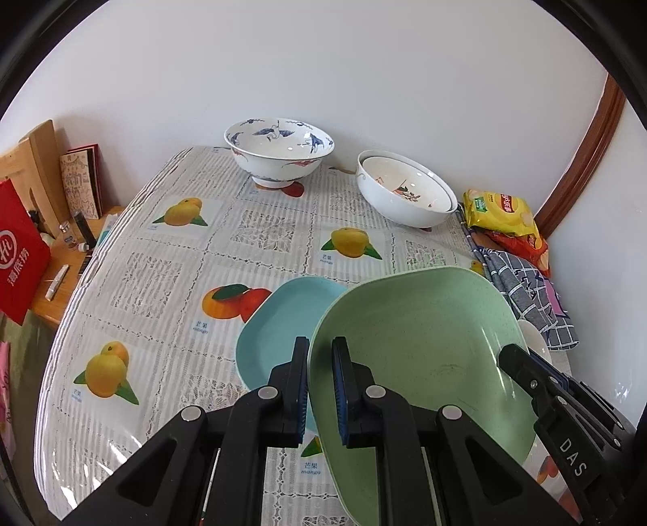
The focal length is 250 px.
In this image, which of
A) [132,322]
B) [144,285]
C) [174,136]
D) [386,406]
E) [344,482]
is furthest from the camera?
[174,136]

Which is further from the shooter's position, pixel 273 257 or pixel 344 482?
pixel 273 257

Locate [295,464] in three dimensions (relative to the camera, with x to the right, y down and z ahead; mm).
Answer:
(-21, 159, 175)

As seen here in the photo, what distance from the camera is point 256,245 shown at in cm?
30.6

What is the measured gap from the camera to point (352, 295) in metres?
0.127

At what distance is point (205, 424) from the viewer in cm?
6.4

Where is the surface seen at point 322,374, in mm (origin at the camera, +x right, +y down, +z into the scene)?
(1, 45, 114)

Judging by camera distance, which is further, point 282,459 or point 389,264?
point 389,264

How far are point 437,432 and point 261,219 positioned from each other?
32.9 cm

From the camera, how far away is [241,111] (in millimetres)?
394

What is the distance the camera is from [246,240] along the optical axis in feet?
1.011

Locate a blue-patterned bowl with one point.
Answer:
[279, 151]

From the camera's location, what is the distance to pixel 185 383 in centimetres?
19.4

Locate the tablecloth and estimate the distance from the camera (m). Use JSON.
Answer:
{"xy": [170, 275], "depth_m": 0.253}

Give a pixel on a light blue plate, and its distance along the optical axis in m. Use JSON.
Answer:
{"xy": [279, 336], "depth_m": 0.233}

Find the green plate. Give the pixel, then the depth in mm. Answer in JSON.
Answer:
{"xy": [425, 356], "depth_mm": 142}

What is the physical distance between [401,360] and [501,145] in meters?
0.589

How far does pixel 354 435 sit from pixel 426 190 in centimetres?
48.6

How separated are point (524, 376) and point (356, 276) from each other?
9.18 inches

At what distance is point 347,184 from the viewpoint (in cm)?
45.0

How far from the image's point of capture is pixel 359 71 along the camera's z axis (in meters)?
0.333
